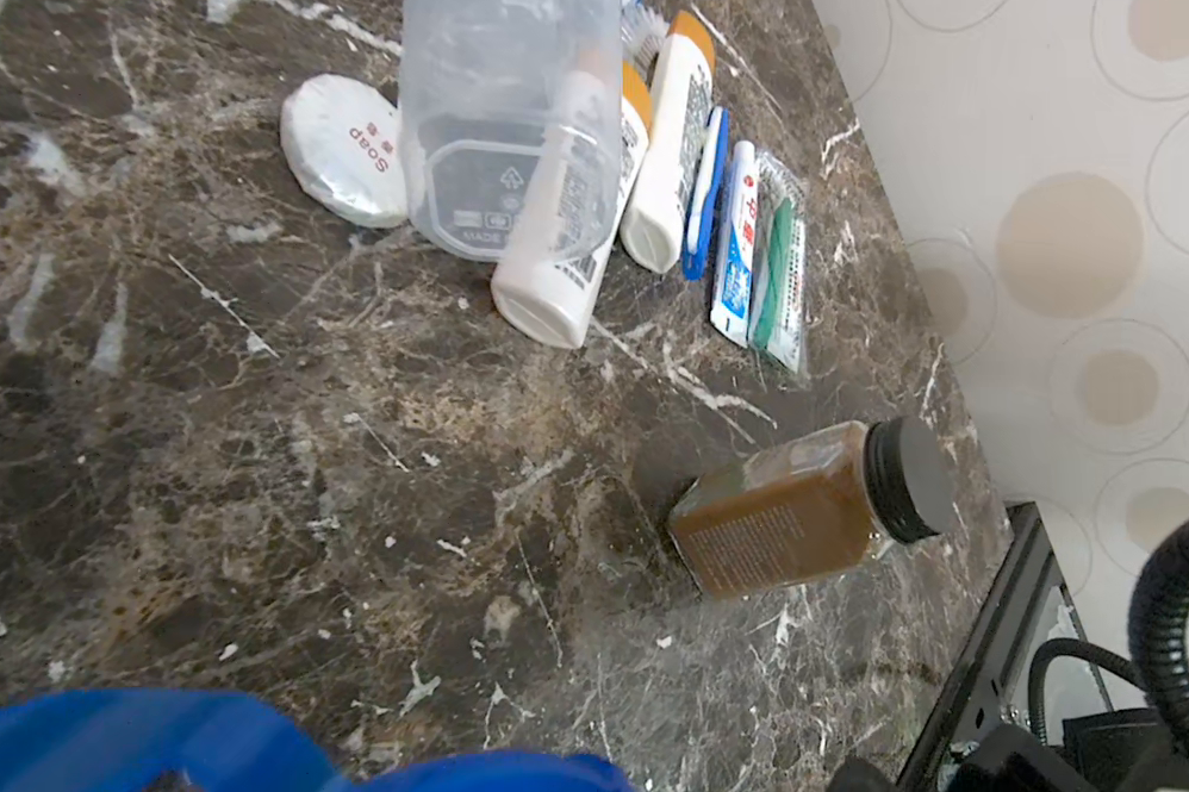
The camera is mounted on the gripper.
- real distance the toothpaste tube at pixel (x=733, y=262) to the brown jar at pixel (x=813, y=505) (inches): 6.2
- the brown jar real-world length (inches): 4.3
- the brown jar grasp width (inches): 1.9
